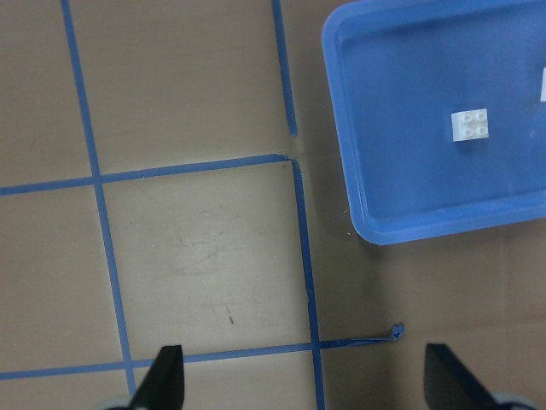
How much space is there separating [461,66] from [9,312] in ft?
2.08

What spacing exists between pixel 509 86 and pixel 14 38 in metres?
0.58

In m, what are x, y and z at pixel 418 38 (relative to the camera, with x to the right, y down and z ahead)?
(0.164, -0.192, 0.456)

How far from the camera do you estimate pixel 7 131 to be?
0.47 meters

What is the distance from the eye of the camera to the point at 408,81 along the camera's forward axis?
0.46 meters

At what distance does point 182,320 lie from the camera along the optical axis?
501mm

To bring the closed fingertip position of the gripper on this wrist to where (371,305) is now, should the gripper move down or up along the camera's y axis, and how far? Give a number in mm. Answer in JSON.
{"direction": "down", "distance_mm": 68}

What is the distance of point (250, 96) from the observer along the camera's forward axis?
1.532 ft

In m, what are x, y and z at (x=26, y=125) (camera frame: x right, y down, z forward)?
(-0.300, -0.094, 0.473)

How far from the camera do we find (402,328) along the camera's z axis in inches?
19.64

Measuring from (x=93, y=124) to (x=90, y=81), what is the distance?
0.05m

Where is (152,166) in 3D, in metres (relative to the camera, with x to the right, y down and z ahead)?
(-0.151, -0.046, 0.478)

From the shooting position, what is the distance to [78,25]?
459mm

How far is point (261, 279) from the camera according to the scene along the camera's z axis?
1.619 feet

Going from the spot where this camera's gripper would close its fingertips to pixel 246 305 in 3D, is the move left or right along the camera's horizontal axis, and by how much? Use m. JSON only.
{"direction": "left", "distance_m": 0.050}

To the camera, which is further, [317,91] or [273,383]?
[273,383]

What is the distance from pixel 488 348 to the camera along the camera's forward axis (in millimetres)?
501

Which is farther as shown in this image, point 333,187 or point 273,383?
point 273,383

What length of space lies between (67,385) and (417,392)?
455mm

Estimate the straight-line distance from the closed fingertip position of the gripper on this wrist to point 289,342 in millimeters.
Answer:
362

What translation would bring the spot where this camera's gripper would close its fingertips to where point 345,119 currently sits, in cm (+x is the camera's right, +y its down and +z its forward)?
(6.4, -15.3, 27.6)

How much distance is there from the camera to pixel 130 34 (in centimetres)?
45.9

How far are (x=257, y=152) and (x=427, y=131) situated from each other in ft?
0.67

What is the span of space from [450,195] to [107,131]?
0.42 meters
